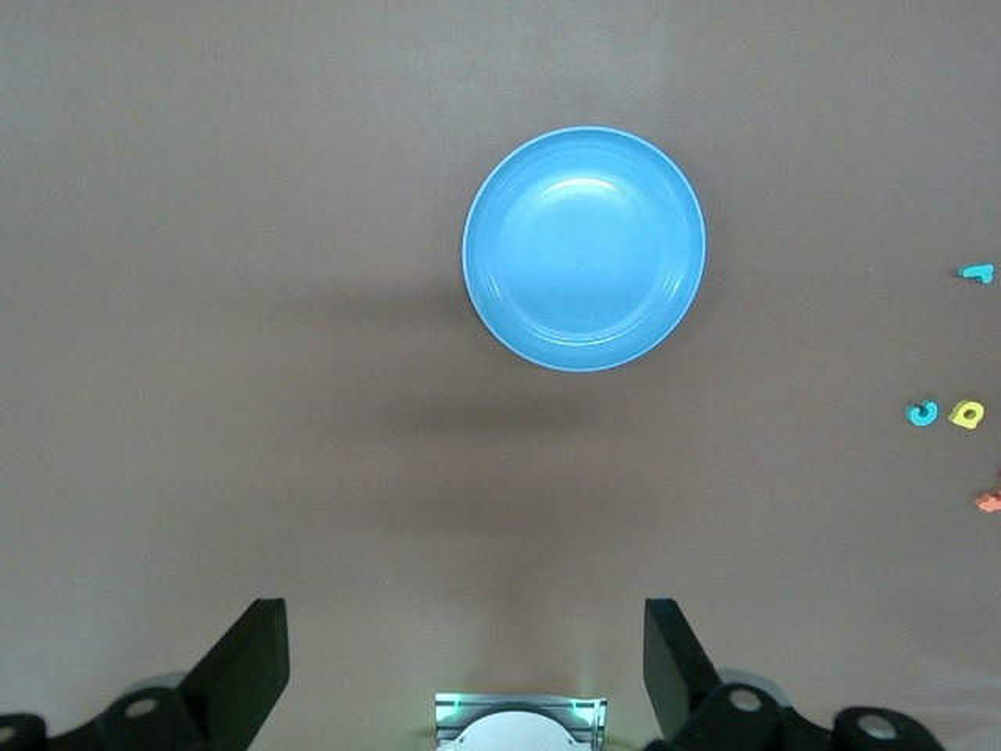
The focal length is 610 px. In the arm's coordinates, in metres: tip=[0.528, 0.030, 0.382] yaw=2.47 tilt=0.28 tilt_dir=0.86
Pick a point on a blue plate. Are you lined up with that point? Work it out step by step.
Blue plate: pixel (585, 238)
Where the gripper would land: (497, 295)
Gap right in the image: about 0.074 m
Gap up in the image: about 0.045 m
Image right, in the arm's axes = (cos(yaw), sin(yaw)) = (cos(2.47), sin(2.47)) = (-0.783, 0.622)
Image up, in the arm's axes = (-sin(yaw), cos(yaw)) = (-0.622, -0.783)
Move = gap right * image right + gap up * image up = 0.074 * (-0.783, 0.622) + 0.045 * (-0.622, -0.783) = (-0.086, 0.011) m
Target = tip + move = (0.528, 0.030) + (-0.086, 0.011) = (0.442, 0.041) m
Length of the move = sqrt((-0.086)^2 + 0.011^2) = 0.087 m
Lined up (within 0.02 m)? 0.087 >= 0.02, so no
